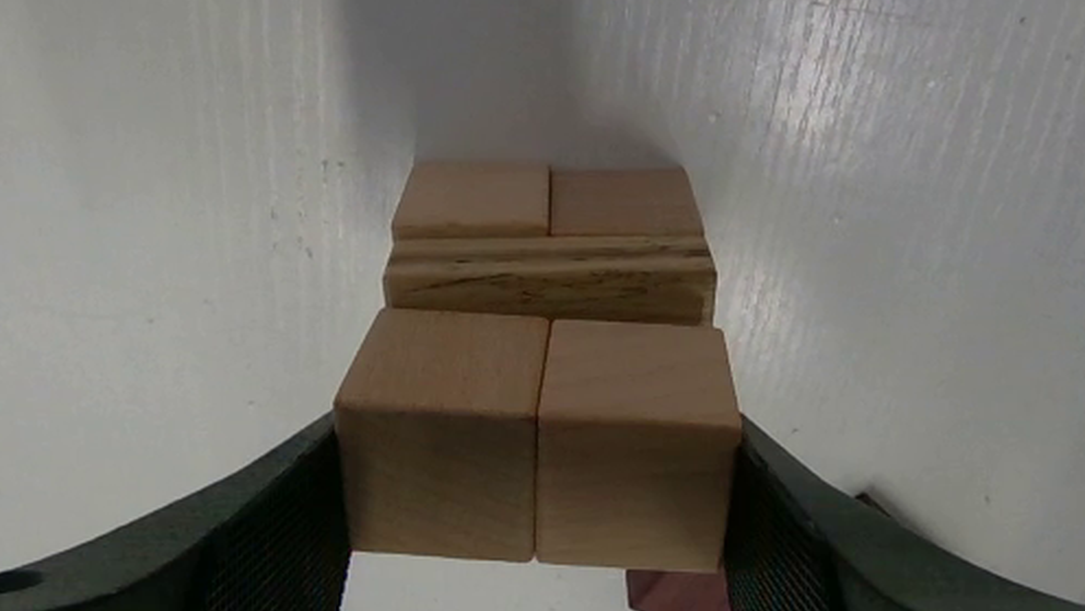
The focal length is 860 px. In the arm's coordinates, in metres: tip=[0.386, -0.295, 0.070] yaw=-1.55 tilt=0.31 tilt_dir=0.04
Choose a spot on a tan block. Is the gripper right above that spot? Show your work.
Tan block: at (436, 397)
Going straight down, the gripper lands at: (538, 422)
Gap right in the image ≈ -0.014 m
Gap up in the image ≈ 0.016 m
Image right, in the arm's axes = (cos(yaw), sin(yaw)) = (cos(-1.55), sin(-1.55)) = (0.021, -1.000)
Image up, in the arm's axes = (-sin(yaw), cos(yaw)) = (1.000, 0.021)
Move = gap right * image right + gap up * image up = -0.014 * (0.021, -1.000) + 0.016 * (1.000, 0.021) = (0.016, 0.014) m
New position = tip + move = (0.386, -0.295) + (0.016, 0.014) = (0.402, -0.281) m
Length of the move = sqrt(0.016^2 + 0.014^2) = 0.021 m
Lined up (within 0.02 m)? 0.021 >= 0.02, so no
